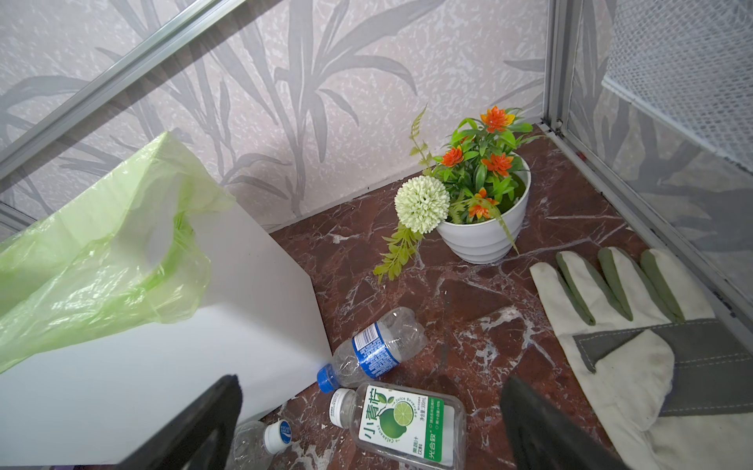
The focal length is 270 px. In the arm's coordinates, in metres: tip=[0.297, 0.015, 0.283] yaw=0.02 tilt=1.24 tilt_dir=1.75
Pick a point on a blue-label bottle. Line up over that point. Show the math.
Blue-label bottle: pixel (375, 349)
Where the gripper would land: (473, 455)
Error right in the image ≈ -0.087 m
Error up in the image ≈ 0.100 m
Image right, in the arm's axes = (cos(yaw), sin(yaw)) = (cos(0.02), sin(0.02)) = (1.000, 0.020)
Image up, in the arm's axes = (-sin(yaw), cos(yaw)) = (-0.020, 1.000)
Move = error right × image right + error up × image up = -0.087 × (1.000, 0.020) + 0.100 × (-0.020, 1.000) = (-0.089, 0.098) m
New position = tip + move = (0.297, 0.015) + (-0.089, 0.098) = (0.208, 0.113) m
Distance to move = √((-0.089)² + 0.098²) = 0.132 m
Lined up before moving (within 0.02 m)? 0.132 ≥ 0.02, so no
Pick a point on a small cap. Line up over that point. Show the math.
Small cap: pixel (279, 435)
Where the gripper would land: (473, 455)
Error right in the image ≈ -0.228 m
Error up in the image ≈ 0.026 m
Image right, in the arm's axes = (cos(yaw), sin(yaw)) = (cos(0.02), sin(0.02)) = (1.000, 0.020)
Image up, in the arm's axes = (-sin(yaw), cos(yaw)) = (-0.020, 1.000)
Move = error right × image right + error up × image up = -0.228 × (1.000, 0.020) + 0.026 × (-0.020, 1.000) = (-0.229, 0.021) m
New position = tip + move = (0.297, 0.015) + (-0.229, 0.021) = (0.068, 0.036) m
Distance to move = √((-0.229)² + 0.021²) = 0.230 m
Lined up before moving (within 0.02 m)? 0.230 ≥ 0.02, so no
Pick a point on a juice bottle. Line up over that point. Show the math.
Juice bottle: pixel (403, 423)
Where the gripper would land: (473, 455)
Error right in the image ≈ -0.063 m
Error up in the image ≈ 0.025 m
Image right, in the arm's axes = (cos(yaw), sin(yaw)) = (cos(0.02), sin(0.02)) = (1.000, 0.020)
Image up, in the arm's axes = (-sin(yaw), cos(yaw)) = (-0.020, 1.000)
Move = error right × image right + error up × image up = -0.063 × (1.000, 0.020) + 0.025 × (-0.020, 1.000) = (-0.064, 0.024) m
New position = tip + move = (0.297, 0.015) + (-0.064, 0.024) = (0.233, 0.039) m
Distance to move = √((-0.064)² + 0.024²) = 0.068 m
Lined up before moving (within 0.02 m)? 0.068 ≥ 0.02, so no
